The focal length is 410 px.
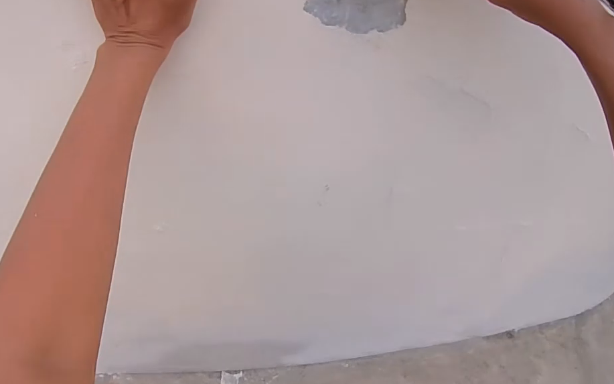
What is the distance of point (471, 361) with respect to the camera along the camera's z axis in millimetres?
993

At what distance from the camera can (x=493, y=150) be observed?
0.49 metres

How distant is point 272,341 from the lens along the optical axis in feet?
2.36

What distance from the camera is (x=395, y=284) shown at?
692 mm

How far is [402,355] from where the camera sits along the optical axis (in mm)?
957

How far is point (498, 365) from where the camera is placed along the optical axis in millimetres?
986

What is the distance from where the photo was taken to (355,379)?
0.90 meters

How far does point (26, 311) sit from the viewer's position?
0.540ft

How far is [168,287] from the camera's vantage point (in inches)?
21.41
